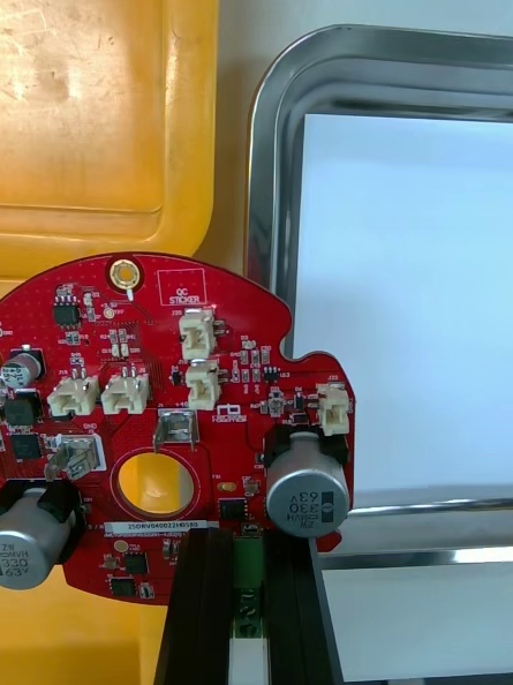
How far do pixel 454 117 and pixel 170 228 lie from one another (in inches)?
5.91

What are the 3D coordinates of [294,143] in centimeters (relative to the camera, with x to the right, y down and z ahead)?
(1.7, -9.0, 20.2)

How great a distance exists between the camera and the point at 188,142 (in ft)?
0.457

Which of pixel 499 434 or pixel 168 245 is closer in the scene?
pixel 168 245

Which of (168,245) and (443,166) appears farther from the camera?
(443,166)

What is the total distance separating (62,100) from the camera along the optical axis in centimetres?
18.9

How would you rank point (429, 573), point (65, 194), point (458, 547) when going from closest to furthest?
point (65, 194)
point (458, 547)
point (429, 573)

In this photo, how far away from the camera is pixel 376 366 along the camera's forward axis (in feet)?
0.802

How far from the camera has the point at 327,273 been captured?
22.5 cm

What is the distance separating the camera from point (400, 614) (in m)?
0.308

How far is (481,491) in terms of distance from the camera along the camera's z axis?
27.9 cm

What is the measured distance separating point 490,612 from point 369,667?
9.2 cm

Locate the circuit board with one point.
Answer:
(170, 408)

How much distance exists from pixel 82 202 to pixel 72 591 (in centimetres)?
22.3

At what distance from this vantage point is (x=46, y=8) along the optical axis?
178mm

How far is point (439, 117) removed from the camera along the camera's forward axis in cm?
20.7

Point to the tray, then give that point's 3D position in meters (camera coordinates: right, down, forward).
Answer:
(265, 202), at (0.004, -0.058, 0.184)

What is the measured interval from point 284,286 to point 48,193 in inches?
4.59

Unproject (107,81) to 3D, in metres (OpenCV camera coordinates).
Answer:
(-0.064, -0.112, 0.189)
